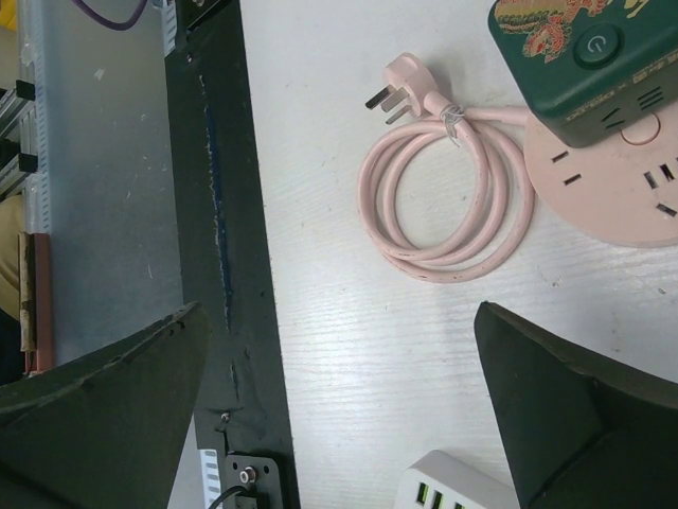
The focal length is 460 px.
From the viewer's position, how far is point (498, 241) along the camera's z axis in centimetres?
25.9

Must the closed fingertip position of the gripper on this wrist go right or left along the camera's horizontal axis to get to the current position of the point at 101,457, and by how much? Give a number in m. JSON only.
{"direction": "left", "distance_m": 0.046}

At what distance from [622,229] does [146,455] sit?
0.656 ft

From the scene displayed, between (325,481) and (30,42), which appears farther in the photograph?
(30,42)

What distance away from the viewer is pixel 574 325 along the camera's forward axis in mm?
233

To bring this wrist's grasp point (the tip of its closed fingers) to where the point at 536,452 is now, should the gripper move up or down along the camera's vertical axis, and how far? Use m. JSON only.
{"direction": "down", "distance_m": 0.026}

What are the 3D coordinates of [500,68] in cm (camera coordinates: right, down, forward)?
(9.4, -10.8, 26.4)

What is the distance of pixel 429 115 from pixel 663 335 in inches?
6.82

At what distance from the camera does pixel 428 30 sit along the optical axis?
0.971 feet

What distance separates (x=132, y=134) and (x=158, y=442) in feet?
1.658

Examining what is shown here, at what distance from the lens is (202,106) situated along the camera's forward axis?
0.448 metres

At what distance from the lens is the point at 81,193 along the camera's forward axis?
2.026 ft

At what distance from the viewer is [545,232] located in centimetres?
24.4

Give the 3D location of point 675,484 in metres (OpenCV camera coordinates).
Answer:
(0.046, 0.031, 0.060)

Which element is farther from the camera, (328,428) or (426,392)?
(328,428)

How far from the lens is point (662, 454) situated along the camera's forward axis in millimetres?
61

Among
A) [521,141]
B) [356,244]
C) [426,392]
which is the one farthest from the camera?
[356,244]

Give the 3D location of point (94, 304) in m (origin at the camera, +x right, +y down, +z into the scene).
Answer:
(-0.306, 0.063, 0.576)

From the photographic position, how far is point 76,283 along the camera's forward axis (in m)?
0.614

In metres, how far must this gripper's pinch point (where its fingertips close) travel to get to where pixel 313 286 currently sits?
0.199

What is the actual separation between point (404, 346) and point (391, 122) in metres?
0.142

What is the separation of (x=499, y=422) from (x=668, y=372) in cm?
13.3

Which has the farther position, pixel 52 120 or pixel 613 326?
pixel 52 120

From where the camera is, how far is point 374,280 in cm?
31.2

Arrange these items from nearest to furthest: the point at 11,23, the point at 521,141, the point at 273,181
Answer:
the point at 521,141 < the point at 273,181 < the point at 11,23

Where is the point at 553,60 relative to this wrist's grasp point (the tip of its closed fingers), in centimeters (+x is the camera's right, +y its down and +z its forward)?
(7.6, -8.9, 1.3)
